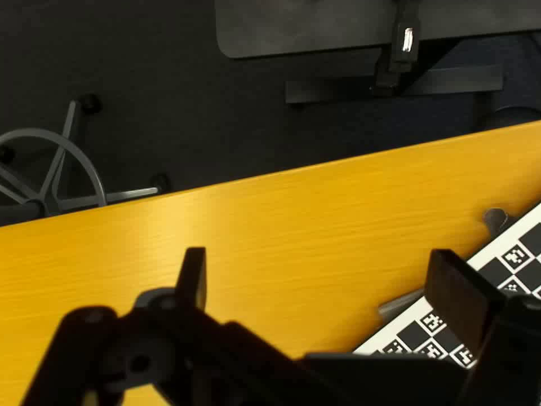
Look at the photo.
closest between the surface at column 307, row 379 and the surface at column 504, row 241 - The surface at column 307, row 379.
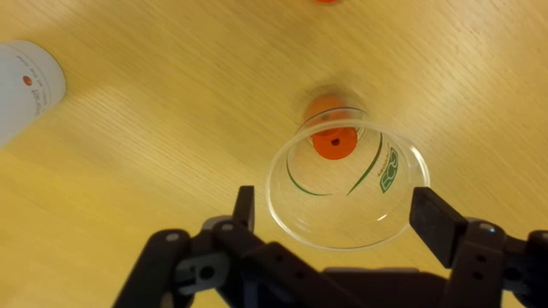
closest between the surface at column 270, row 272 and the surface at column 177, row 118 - The surface at column 270, row 272.
